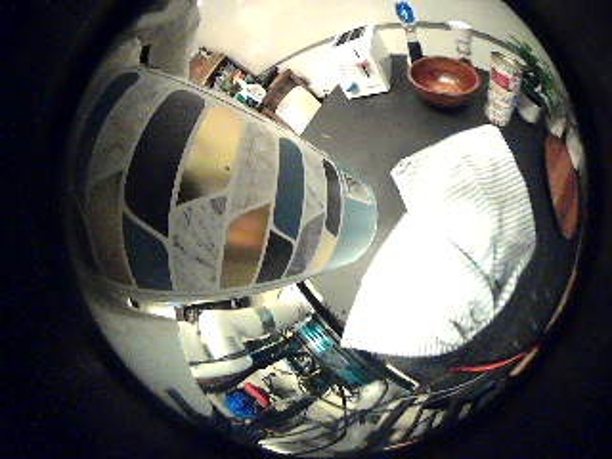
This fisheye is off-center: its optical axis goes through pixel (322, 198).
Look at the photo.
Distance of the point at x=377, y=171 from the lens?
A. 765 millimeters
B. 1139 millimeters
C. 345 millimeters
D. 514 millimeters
C
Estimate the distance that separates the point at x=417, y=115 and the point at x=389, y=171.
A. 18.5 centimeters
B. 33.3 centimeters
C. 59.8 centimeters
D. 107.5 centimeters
A
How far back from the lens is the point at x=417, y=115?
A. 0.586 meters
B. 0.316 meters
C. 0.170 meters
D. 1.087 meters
B
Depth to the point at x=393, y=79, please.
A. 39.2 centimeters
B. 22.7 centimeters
A
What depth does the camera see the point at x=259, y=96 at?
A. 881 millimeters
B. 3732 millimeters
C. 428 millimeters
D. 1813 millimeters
A
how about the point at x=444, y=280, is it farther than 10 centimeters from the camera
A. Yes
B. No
A
